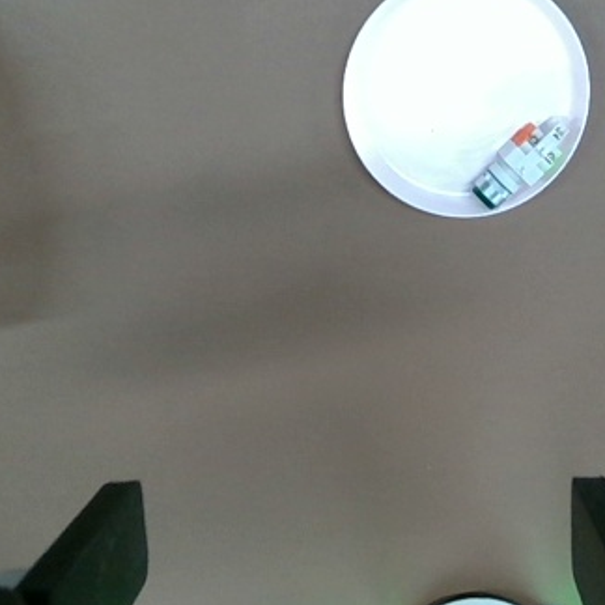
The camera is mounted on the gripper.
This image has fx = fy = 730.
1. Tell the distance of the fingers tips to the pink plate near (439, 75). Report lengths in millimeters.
427
